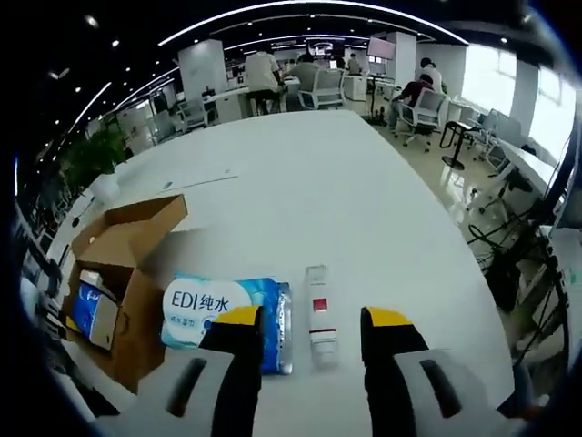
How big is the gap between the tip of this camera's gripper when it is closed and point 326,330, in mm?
72

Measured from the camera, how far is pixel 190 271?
0.873 ft

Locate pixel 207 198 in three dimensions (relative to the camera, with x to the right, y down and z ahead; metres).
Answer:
(-0.222, -0.054, 0.398)

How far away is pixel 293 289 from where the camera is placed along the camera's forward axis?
0.798 ft

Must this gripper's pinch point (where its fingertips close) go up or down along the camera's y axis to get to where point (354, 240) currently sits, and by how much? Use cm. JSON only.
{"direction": "up", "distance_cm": 2.7}

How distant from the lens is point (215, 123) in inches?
105.76

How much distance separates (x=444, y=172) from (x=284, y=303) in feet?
8.245

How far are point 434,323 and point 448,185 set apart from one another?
215.3 cm

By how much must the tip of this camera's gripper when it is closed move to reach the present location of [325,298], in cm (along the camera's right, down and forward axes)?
(1.1, 2.9, 7.7)

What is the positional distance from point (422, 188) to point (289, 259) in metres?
0.341

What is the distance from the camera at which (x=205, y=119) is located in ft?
8.244

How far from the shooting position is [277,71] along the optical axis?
193.4 centimetres

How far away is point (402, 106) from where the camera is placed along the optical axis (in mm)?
2079

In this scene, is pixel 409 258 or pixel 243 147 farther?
pixel 243 147

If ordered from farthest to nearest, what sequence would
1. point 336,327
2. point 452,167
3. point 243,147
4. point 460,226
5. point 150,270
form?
point 452,167, point 460,226, point 243,147, point 150,270, point 336,327

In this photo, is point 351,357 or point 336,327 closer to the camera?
point 351,357

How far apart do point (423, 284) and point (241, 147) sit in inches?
24.73

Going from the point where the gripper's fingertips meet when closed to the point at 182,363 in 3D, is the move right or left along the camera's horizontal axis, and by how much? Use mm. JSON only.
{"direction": "left", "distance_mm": 56}

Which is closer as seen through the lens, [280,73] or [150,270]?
[150,270]

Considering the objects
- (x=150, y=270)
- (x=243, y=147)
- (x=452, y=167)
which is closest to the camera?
(x=150, y=270)

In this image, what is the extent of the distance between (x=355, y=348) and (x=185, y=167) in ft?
2.216

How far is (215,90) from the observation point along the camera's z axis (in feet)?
12.171

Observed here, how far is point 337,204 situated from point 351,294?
0.176m

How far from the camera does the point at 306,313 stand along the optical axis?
217 millimetres

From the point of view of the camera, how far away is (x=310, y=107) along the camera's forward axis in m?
2.228

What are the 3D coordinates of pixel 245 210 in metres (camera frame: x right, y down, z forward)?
(-0.116, -0.023, 0.358)

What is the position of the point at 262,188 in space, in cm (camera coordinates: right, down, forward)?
(-9.3, -7.3, 40.6)
